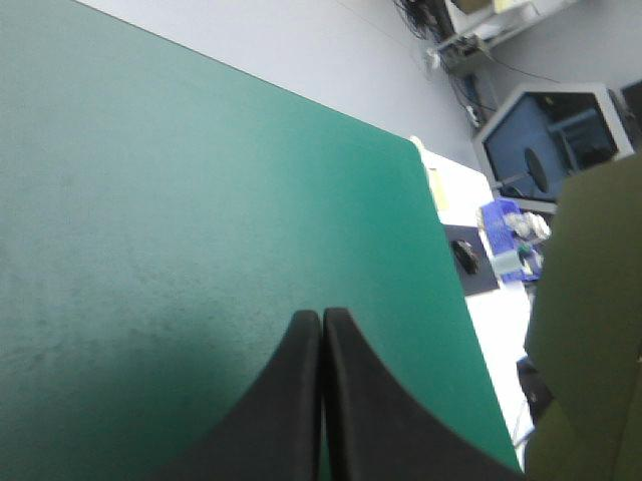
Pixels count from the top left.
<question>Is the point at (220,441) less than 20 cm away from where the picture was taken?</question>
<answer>yes</answer>
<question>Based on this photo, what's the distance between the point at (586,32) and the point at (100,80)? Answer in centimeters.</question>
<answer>about 384.0 cm</answer>
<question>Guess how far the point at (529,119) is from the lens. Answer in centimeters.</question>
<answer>about 348.2 cm</answer>
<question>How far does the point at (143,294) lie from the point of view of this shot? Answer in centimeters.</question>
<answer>about 43.1 cm</answer>
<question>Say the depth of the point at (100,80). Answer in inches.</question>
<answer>about 19.0 in</answer>
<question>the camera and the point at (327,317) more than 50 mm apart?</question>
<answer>yes</answer>
